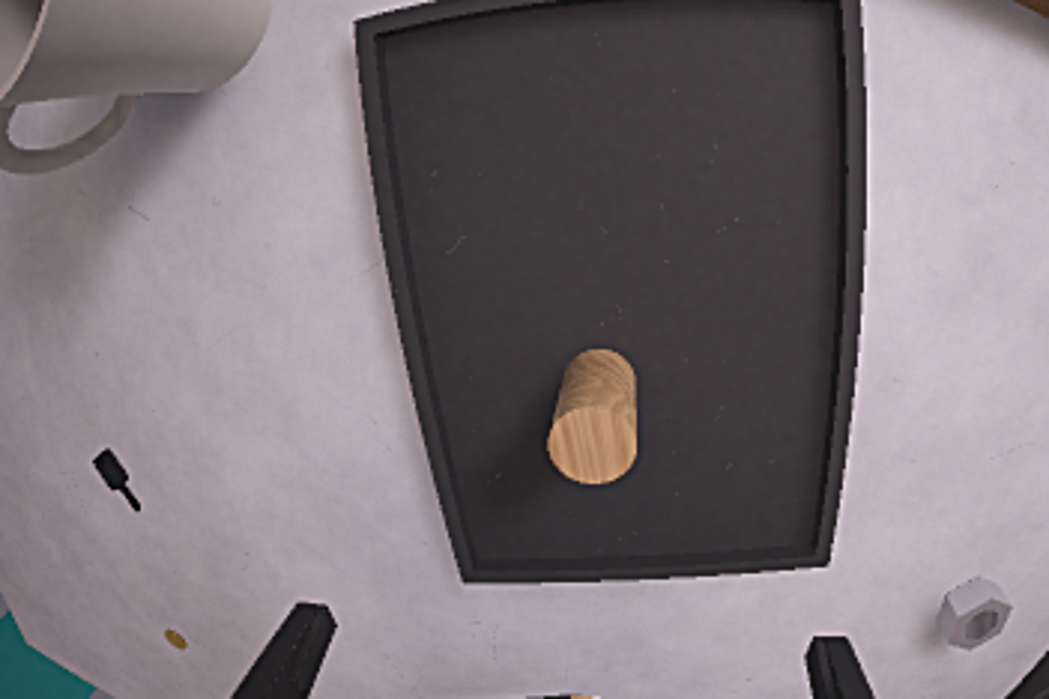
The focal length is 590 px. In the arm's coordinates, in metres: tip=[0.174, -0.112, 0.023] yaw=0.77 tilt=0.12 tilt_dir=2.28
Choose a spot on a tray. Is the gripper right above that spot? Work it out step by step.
Tray: at (632, 240)
Going straight down, the gripper lands at: (587, 449)
Offset right in the image: about 0.012 m
Offset up in the image: about 0.060 m
Image right, in the arm's axes = (cos(yaw), sin(yaw)) = (cos(0.77), sin(0.77)) = (0.718, 0.696)
Image up, in the arm's axes = (-sin(yaw), cos(yaw)) = (-0.696, 0.718)
Move = offset right * image right + offset up * image up = 0.012 * (0.718, 0.696) + 0.060 * (-0.696, 0.718) = (-0.033, 0.051) m
New position = tip + move = (0.174, -0.112) + (-0.033, 0.051) = (0.141, -0.061) m
Length of the move = sqrt((-0.033)^2 + 0.051^2) = 0.061 m
Lined up (within 0.02 m)? 0.061 >= 0.02, so no
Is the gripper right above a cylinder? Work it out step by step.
Cylinder: at (596, 419)
Going straight down, the gripper lands at: (587, 449)
Offset right in the image: about 0.003 m
Offset up in the image: about 0.011 m
Image right, in the arm's axes = (cos(yaw), sin(yaw)) = (cos(0.77), sin(0.77)) = (0.718, 0.696)
Image up, in the arm's axes = (-sin(yaw), cos(yaw)) = (-0.696, 0.718)
Move = offset right * image right + offset up * image up = 0.003 * (0.718, 0.696) + 0.011 * (-0.696, 0.718) = (-0.006, 0.010) m
New position = tip + move = (0.174, -0.112) + (-0.006, 0.010) = (0.168, -0.102) m
Length of the move = sqrt((-0.006)^2 + 0.010^2) = 0.012 m
Lined up (within 0.02 m)? 0.012 < 0.02, so yes
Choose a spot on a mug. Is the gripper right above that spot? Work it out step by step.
Mug: at (118, 34)
Going straight down, the gripper lands at: (587, 449)
Offset right in the image: about -0.143 m
Offset up in the image: about 0.147 m
Image right, in the arm's axes = (cos(yaw), sin(yaw)) = (cos(0.77), sin(0.77)) = (0.718, 0.696)
Image up, in the arm's axes = (-sin(yaw), cos(yaw)) = (-0.696, 0.718)
Move = offset right * image right + offset up * image up = -0.143 * (0.718, 0.696) + 0.147 * (-0.696, 0.718) = (-0.205, 0.006) m
New position = tip + move = (0.174, -0.112) + (-0.205, 0.006) = (-0.031, -0.106) m
Length of the move = sqrt((-0.205)^2 + 0.006^2) = 0.205 m
Lined up (within 0.02 m)? 0.205 >= 0.02, so no
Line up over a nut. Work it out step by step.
Nut: at (966, 604)
Going straight down, the gripper lands at: (587, 449)
Offset right in the image: about 0.210 m
Offset up in the image: about -0.116 m
Image right, in the arm's axes = (cos(yaw), sin(yaw)) = (cos(0.77), sin(0.77)) = (0.718, 0.696)
Image up, in the arm's axes = (-sin(yaw), cos(yaw)) = (-0.696, 0.718)
Move = offset right * image right + offset up * image up = 0.210 * (0.718, 0.696) + (-0.116) * (-0.696, 0.718) = (0.232, 0.063) m
New position = tip + move = (0.174, -0.112) + (0.232, 0.063) = (0.406, -0.049) m
Length of the move = sqrt(0.232^2 + 0.063^2) = 0.240 m
Lined up to begin with (within 0.02 m)? 0.240 >= 0.02, so no
